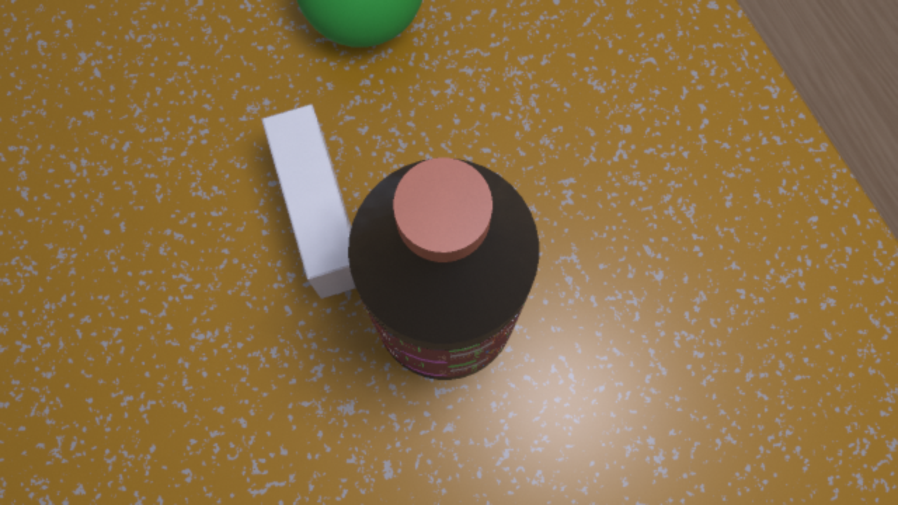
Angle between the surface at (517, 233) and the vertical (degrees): 31
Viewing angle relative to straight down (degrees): 14
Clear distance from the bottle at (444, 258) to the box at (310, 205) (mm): 6
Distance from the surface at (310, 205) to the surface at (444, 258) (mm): 151
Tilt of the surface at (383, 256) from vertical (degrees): 31
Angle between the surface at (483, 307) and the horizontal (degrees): 59
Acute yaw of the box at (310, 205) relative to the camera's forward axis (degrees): 18
